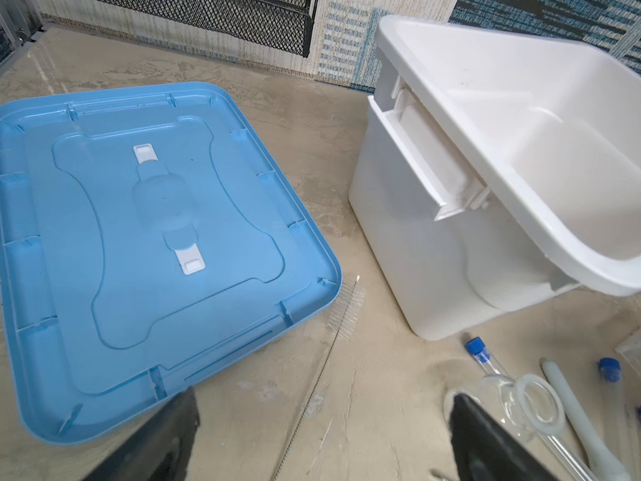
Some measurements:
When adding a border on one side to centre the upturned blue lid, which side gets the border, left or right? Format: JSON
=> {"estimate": "left"}
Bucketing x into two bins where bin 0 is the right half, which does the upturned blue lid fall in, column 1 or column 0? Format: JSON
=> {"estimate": "column 1"}
